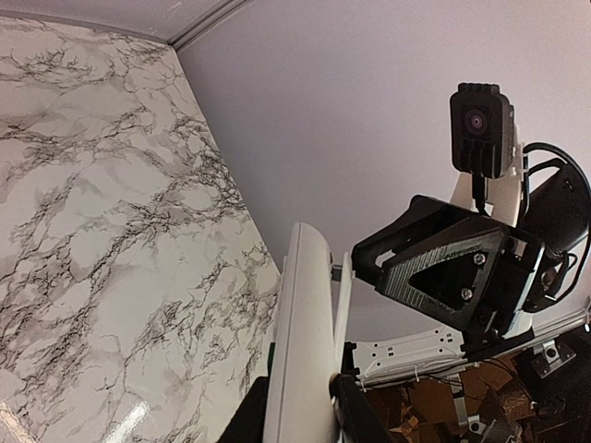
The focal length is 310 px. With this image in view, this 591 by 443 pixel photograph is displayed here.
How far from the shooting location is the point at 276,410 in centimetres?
6.6

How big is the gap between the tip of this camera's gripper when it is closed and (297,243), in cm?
5.9

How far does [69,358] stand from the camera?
0.786ft

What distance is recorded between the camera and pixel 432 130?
0.57m

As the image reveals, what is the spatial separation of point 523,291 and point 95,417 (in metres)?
0.39

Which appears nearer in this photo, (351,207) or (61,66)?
(61,66)

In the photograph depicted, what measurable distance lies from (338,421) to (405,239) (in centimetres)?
11.5

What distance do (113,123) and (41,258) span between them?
0.24m

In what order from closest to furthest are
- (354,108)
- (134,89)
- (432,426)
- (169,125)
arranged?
1. (134,89)
2. (169,125)
3. (354,108)
4. (432,426)

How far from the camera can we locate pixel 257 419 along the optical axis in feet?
0.22

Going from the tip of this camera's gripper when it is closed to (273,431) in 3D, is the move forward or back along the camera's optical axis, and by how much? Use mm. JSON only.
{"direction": "back", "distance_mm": 32}

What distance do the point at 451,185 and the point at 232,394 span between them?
567 millimetres

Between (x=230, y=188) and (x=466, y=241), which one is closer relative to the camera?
(x=466, y=241)

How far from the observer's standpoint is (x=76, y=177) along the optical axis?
317 millimetres

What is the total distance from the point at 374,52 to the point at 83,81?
532mm

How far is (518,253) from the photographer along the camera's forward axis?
0.15m

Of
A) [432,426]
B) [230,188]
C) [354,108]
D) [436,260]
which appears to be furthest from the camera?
[432,426]

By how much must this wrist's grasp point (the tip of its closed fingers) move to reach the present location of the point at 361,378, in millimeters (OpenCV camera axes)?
(102, 205, 392)

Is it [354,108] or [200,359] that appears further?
[354,108]

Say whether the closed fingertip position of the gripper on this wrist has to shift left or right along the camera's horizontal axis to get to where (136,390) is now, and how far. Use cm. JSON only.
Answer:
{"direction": "left", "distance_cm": 19.3}

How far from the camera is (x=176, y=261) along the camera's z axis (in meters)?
0.44

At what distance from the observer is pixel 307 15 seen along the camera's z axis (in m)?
0.56

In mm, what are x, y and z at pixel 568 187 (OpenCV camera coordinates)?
(200, -30, 173)

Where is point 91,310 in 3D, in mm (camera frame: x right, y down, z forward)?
(-234, 92, 286)

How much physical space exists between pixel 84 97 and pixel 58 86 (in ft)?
0.15

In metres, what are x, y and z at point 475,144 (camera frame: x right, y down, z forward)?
(0.099, -0.048, 0.155)

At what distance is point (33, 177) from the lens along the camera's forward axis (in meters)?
0.26
